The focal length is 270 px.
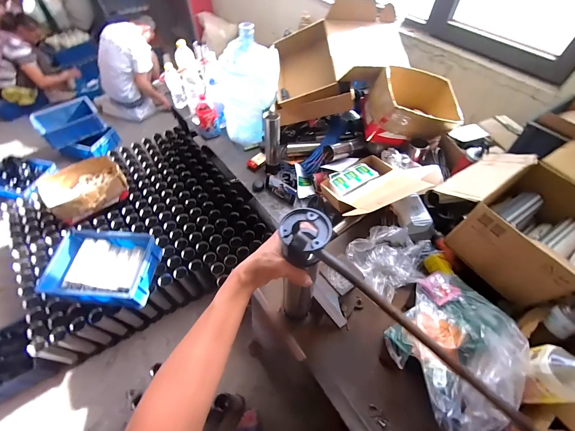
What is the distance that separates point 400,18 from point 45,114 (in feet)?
8.387

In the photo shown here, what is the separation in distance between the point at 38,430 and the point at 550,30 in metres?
2.780

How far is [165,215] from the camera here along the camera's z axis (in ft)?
5.159

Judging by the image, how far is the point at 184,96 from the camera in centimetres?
162.0

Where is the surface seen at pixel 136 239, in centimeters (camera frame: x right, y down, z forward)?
(-73.8, 11.6, 133.7)

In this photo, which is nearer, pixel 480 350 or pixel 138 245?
pixel 480 350

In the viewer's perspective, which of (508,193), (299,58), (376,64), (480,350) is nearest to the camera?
(480,350)

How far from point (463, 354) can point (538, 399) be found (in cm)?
14.2

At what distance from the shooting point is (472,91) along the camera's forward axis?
131.6 centimetres

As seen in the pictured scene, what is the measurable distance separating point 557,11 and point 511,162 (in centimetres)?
79.4

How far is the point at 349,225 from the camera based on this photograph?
0.991 m

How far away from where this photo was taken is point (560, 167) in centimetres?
79.0

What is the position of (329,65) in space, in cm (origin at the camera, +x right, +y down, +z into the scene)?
(21.1, -75.9, 138.2)

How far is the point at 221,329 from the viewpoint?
0.388 metres

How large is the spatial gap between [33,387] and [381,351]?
161.3 cm

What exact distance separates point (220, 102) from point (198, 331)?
123.7cm

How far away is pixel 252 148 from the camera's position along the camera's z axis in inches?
56.53

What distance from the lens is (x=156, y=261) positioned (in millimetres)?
1330

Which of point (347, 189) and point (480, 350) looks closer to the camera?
point (480, 350)

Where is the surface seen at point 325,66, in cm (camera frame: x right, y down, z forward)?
(19.1, -75.5, 138.9)

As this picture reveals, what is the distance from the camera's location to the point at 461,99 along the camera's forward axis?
1370 millimetres

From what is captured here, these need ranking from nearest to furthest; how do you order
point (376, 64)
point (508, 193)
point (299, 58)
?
point (508, 193)
point (376, 64)
point (299, 58)

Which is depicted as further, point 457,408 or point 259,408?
point 259,408
